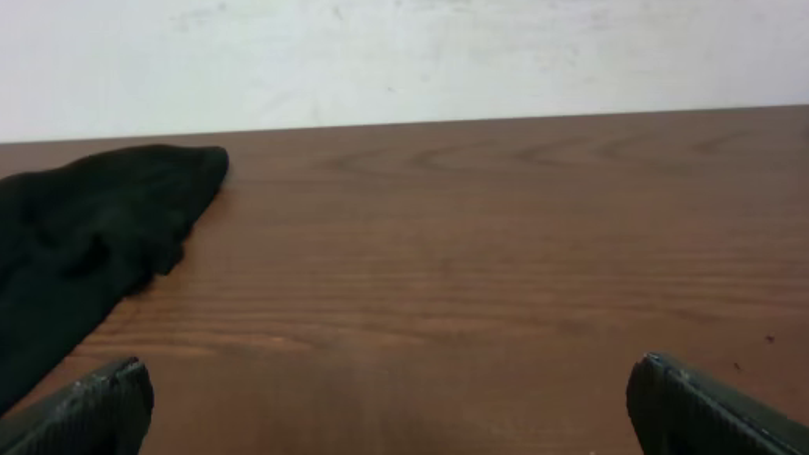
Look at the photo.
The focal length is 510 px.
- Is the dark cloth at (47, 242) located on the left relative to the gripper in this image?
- Yes
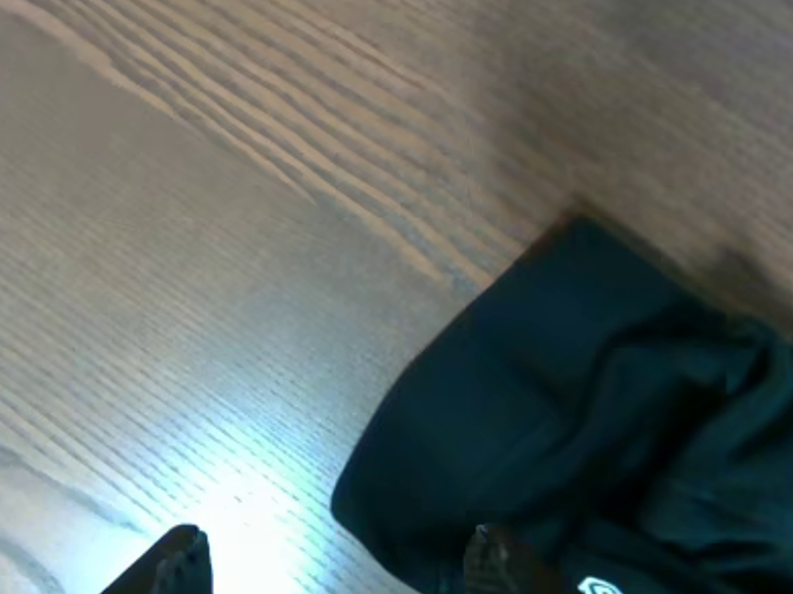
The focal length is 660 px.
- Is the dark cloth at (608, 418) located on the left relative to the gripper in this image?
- No
